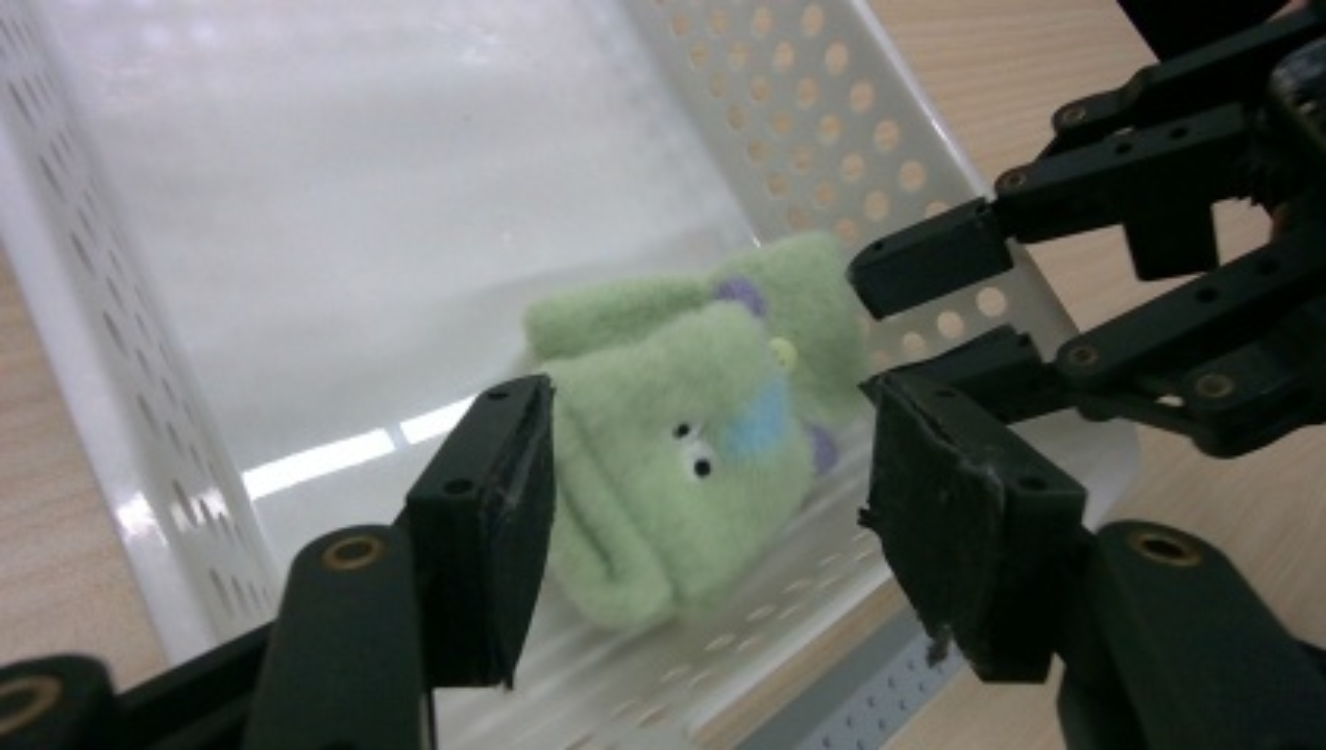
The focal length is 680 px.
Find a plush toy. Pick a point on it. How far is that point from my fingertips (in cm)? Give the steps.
Where the fingertips would meet: pixel (721, 420), depth ≈ 11.4 cm
Plush toy: pixel (705, 367), depth ≈ 16.6 cm
Ahead = object depth - fingertip depth = 16.6 - 11.4 = 5.2 cm
Right of the fingertips ≈ 0.1 cm
Down from the fingertips ≈ -0.9 cm
Straight-line distance = √(ahead² + right² + down²) = √(5.2² + 0.1² + (-0.9)²) = 5.3 cm
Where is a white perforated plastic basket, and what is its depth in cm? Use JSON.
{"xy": [314, 179], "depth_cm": 20.2}
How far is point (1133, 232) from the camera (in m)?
0.165
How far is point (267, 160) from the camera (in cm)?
19.8
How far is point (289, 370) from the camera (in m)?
0.181
